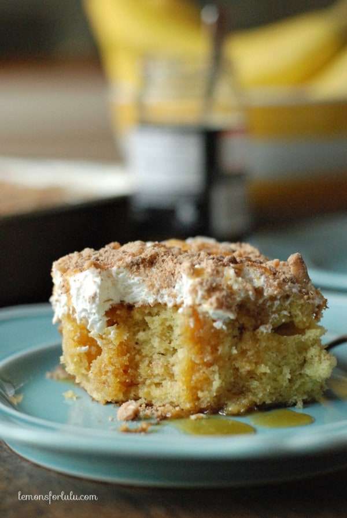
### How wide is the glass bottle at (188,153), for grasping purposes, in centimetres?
approximately 6.8 centimetres

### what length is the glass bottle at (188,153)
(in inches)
approximately 4.1 inches

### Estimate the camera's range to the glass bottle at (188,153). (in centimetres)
approximately 66.6 centimetres

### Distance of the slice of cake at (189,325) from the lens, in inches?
approximately 14.7 inches

